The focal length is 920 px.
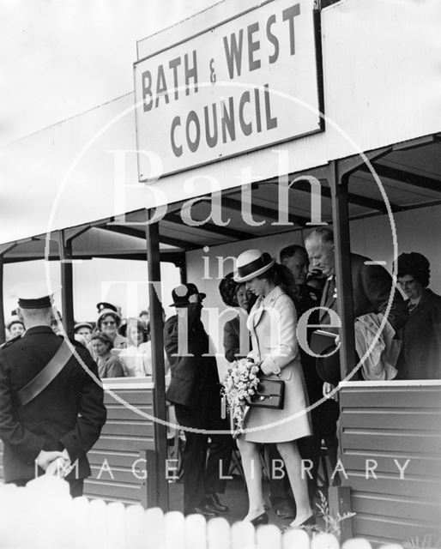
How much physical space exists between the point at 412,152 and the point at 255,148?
1067 millimetres

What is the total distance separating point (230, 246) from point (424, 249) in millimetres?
2373

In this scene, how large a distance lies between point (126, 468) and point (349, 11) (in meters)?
3.90

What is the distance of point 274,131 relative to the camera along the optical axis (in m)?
6.18

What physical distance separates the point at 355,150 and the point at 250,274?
125cm

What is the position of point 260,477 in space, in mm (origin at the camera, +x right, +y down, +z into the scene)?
(272, 1386, 6285)

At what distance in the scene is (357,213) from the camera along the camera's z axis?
8.15 meters

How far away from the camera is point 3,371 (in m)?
5.75

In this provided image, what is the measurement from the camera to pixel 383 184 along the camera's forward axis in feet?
23.6

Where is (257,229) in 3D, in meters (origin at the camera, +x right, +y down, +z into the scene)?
(0.36, -0.44, 8.90)

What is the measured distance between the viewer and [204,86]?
6734 millimetres

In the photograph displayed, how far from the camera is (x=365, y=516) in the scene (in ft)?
17.7

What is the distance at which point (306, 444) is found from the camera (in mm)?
6332

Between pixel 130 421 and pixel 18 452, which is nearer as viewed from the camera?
pixel 18 452

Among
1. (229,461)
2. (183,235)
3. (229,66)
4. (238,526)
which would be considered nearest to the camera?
(238,526)

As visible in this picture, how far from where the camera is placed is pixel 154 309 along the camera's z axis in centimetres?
724

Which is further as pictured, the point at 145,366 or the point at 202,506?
the point at 145,366

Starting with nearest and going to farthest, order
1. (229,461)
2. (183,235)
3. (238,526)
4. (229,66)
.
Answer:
(238,526)
(229,66)
(229,461)
(183,235)

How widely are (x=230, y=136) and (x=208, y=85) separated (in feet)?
1.50

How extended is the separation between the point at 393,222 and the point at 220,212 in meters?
1.51

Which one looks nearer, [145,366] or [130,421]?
[130,421]

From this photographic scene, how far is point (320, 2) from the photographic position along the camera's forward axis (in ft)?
19.1

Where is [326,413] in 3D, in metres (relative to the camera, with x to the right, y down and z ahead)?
(0.77, 1.01, 6.68)
